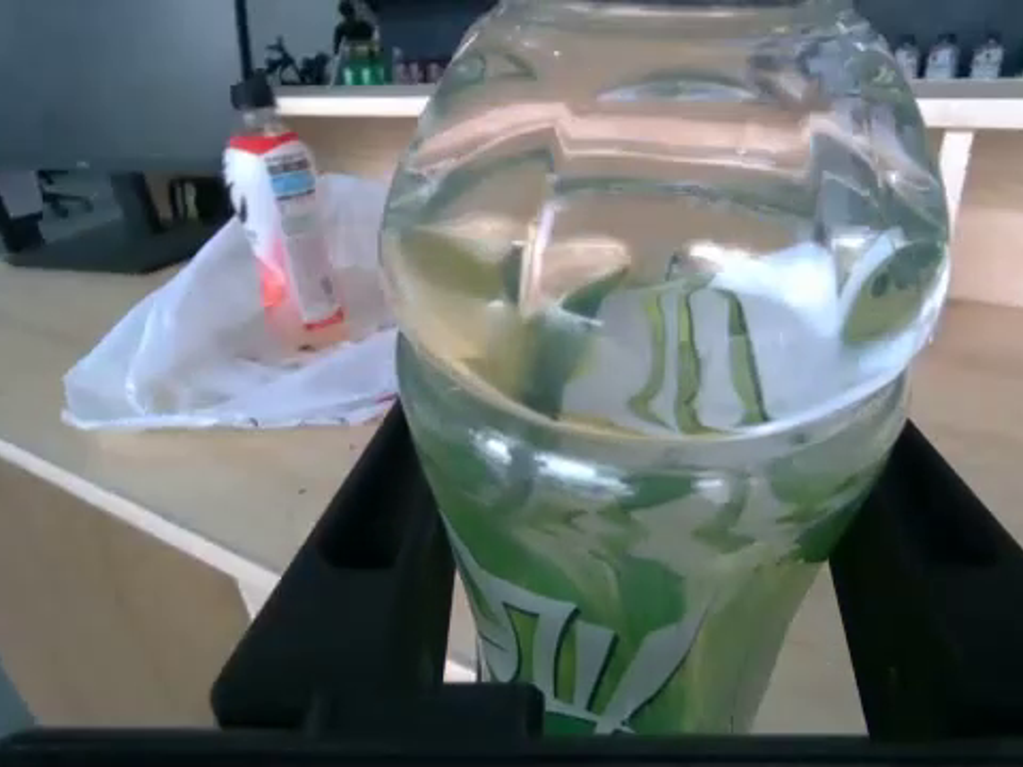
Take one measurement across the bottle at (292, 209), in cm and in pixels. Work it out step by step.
Actual size ~ 5.8 cm
Opposite edges: (243, 223), (319, 202)
Apparent size = sqrt((319 - 243)**2 + (223 - 202)**2) = 79 px
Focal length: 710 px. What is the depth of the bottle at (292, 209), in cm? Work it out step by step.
Distance = focal length * actual size / apparent size = 710 * 5.8 / 79 = 52.1 cm
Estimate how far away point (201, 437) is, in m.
0.461
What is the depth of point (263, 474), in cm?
42.3
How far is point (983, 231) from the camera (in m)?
0.536
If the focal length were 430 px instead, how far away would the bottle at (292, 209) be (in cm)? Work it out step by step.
Distance = focal length * actual size / apparent size = 430 * 5.8 / 79 = 31.6 cm
